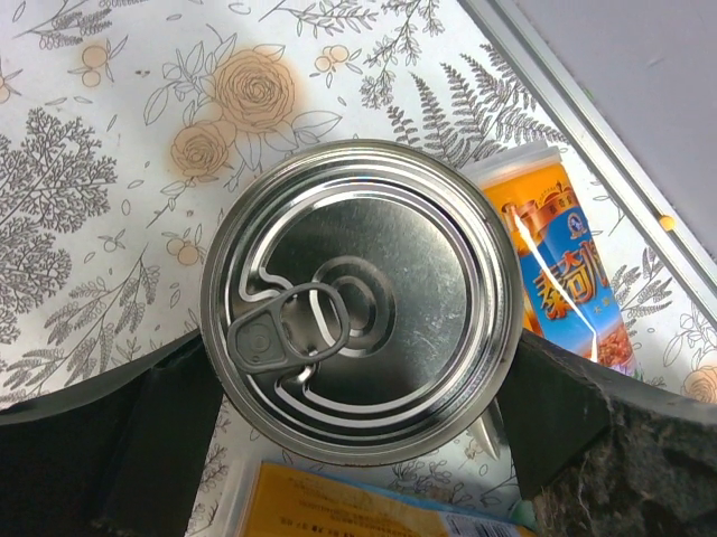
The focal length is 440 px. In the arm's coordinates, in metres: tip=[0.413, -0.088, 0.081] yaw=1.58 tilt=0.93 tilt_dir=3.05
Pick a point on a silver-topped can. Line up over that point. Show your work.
Silver-topped can: at (359, 302)
Going straight down, the gripper lands at: (360, 328)
Offset right in the image ≈ -0.005 m
Offset up in the image ≈ 0.009 m
Image right, in the arm's axes = (cos(yaw), sin(yaw)) = (cos(1.58), sin(1.58)) = (-0.009, 1.000)
Image up, in the arm's axes = (-sin(yaw), cos(yaw)) = (-1.000, -0.009)
Move = offset right * image right + offset up * image up = -0.005 * (-0.009, 1.000) + 0.009 * (-1.000, -0.009) = (-0.009, -0.005) m
Goal = tip + move = (0.413, -0.088) + (-0.009, -0.005) = (0.404, -0.093) m
Distance to move = sqrt((-0.009)^2 + (-0.005)^2) = 0.010 m
Lined up before the move (within 0.02 m)? 0.010 < 0.02, so yes
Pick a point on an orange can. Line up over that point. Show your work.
Orange can: at (560, 274)
Going straight down, the gripper lands at: (360, 328)
Offset right in the image ≈ 0.080 m
Offset up in the image ≈ 0.019 m
Image right, in the arm's axes = (cos(yaw), sin(yaw)) = (cos(1.58), sin(1.58)) = (-0.009, 1.000)
Image up, in the arm's axes = (-sin(yaw), cos(yaw)) = (-1.000, -0.009)
Move = offset right * image right + offset up * image up = 0.080 * (-0.009, 1.000) + 0.019 * (-1.000, -0.009) = (-0.020, 0.080) m
Goal = tip + move = (0.413, -0.088) + (-0.020, 0.080) = (0.393, -0.008) m
Distance to move = sqrt((-0.020)^2 + 0.080^2) = 0.082 m
Lined up before the move (within 0.02 m)? 0.082 >= 0.02, so no
